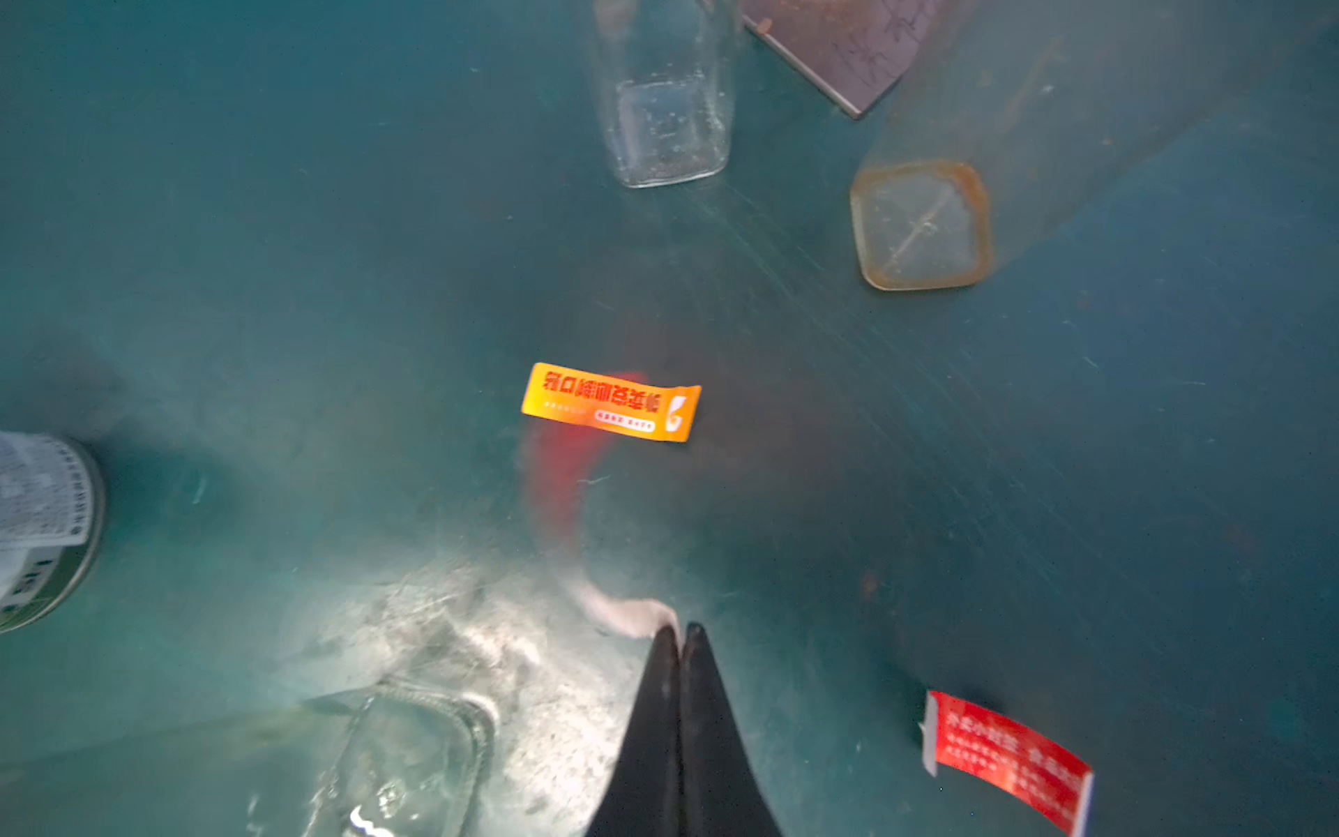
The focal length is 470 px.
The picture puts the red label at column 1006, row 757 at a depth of 15.8 cm.
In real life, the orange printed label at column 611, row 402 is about 7.2 cm long.
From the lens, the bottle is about 17.7 cm away.
